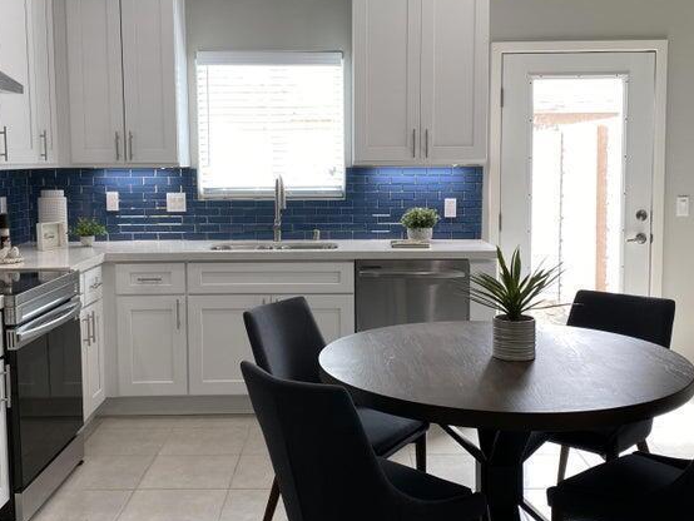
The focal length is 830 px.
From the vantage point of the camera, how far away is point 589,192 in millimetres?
4799

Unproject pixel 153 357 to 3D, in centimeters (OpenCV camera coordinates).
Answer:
(-102, 51, 433)

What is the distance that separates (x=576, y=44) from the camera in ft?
15.3

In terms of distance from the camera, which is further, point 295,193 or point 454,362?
point 295,193

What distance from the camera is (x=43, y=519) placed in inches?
126

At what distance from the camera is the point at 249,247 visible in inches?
184

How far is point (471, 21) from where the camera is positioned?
14.5 ft

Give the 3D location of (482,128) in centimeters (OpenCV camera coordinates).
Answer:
(74, -72, 447)

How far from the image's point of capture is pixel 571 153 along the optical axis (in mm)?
4777

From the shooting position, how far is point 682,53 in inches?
186

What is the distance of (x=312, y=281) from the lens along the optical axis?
4309mm

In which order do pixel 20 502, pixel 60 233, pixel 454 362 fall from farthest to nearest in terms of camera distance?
pixel 60 233 → pixel 20 502 → pixel 454 362

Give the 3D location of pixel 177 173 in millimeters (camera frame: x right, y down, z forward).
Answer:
(-998, -512, 4826)

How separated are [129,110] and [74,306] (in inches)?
51.9

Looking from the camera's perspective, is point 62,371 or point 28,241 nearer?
point 62,371

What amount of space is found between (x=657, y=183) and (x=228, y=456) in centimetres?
286

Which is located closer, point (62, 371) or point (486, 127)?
point (62, 371)

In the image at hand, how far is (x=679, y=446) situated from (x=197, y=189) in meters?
2.91

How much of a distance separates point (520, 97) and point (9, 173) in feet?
9.48

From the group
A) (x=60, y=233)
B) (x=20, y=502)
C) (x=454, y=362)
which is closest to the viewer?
(x=454, y=362)

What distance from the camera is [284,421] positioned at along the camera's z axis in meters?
1.99

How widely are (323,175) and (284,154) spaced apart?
26 cm

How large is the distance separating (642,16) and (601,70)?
0.38 meters
